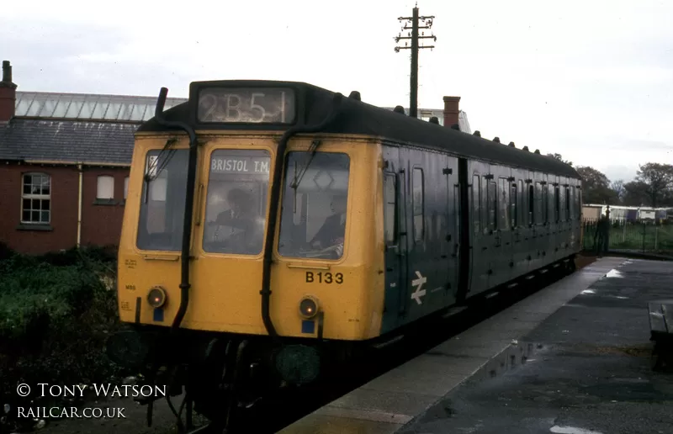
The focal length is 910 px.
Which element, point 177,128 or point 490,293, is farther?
point 490,293

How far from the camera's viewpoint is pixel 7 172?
33406mm

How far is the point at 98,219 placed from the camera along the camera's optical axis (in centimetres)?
3309

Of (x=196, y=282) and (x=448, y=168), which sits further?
(x=448, y=168)

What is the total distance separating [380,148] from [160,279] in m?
2.29

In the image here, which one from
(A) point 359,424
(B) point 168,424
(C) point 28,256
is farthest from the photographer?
(C) point 28,256

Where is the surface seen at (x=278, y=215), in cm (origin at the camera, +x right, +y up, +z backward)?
(-49, 1, -780)

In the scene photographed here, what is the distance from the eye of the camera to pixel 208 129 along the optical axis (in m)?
8.09

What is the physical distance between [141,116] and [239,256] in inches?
1530

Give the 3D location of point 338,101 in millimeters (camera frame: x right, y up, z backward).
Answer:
(18, 988, -7754)

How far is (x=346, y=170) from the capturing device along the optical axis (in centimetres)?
782

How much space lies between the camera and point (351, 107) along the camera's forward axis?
26.1ft

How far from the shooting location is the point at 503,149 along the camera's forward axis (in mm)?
15047

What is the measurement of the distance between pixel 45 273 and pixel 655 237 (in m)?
25.4

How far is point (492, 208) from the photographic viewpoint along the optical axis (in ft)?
43.7

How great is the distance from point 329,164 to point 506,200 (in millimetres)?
7298

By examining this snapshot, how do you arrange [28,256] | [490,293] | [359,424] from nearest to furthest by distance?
[359,424], [490,293], [28,256]

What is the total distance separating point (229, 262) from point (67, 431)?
4415 millimetres

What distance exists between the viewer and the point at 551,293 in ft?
61.0

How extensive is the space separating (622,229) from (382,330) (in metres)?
40.4

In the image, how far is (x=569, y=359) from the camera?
10.3m

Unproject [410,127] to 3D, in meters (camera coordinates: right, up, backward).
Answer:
(0.76, 0.92, -9.34)

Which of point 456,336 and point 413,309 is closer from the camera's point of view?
point 413,309
